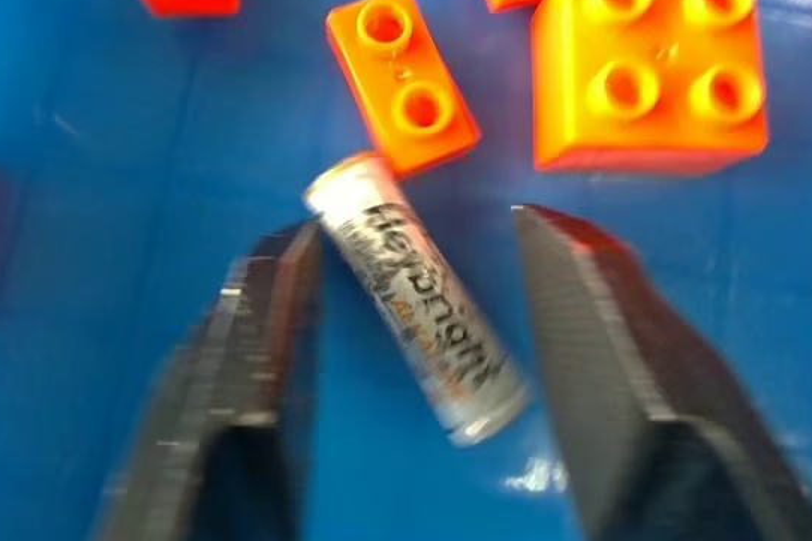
Q1. How long is the single battery at <414, 294> please, in cm?
A1. Roughly 4.8 cm.

Q2. Let's figure out how wide the single battery at <414, 294> is. [cm]
A2. roughly 1.3 cm

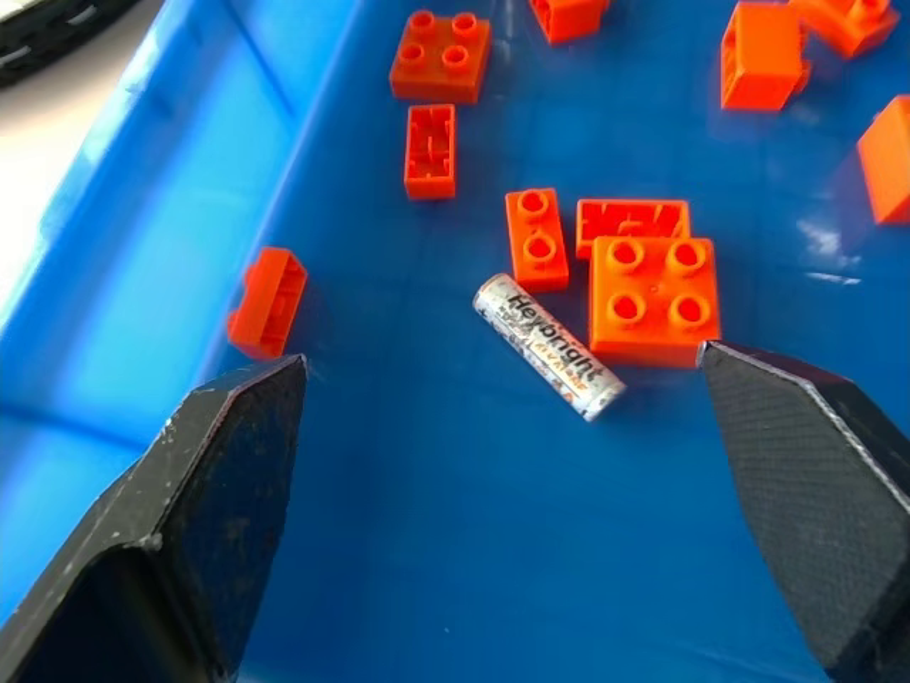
Q3. How long is the battery at <550, 347> please, in cm?
A3. Roughly 4.6 cm.

Q4. Let's figure out how wide the battery at <550, 347> is. [cm]
A4. roughly 1.3 cm

